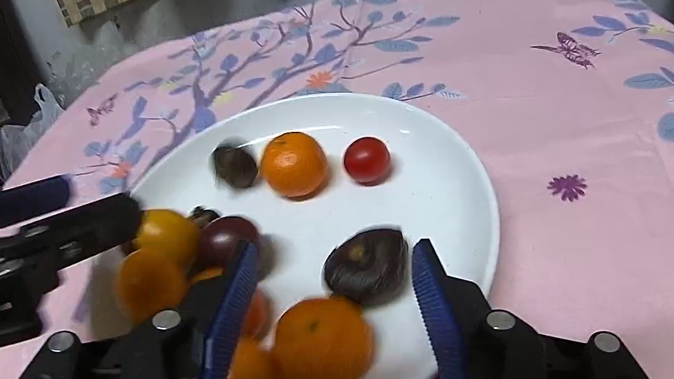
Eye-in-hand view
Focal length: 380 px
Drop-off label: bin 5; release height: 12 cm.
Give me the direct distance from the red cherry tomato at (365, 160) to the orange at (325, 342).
5.0 inches.

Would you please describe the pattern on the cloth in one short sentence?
The cloth has a printed pattern of branches with leaves, flowers and butterflies.

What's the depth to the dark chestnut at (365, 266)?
6.8 inches.

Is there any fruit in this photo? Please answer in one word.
Yes

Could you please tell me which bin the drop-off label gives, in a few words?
Bin 5

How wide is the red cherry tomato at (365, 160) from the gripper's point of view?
1.2 inches.

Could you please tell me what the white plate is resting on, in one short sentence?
The white plate is resting on a pink patterned cloth.

